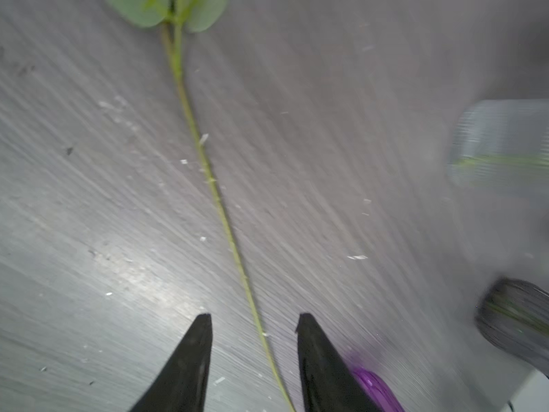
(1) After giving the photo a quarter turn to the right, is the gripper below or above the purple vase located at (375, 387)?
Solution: Above
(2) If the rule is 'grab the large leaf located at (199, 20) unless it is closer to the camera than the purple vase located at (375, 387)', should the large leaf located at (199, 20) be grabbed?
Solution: No
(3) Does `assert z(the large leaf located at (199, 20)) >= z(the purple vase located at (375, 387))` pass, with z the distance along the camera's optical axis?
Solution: No
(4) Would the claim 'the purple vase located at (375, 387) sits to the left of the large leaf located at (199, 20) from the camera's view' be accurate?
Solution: No
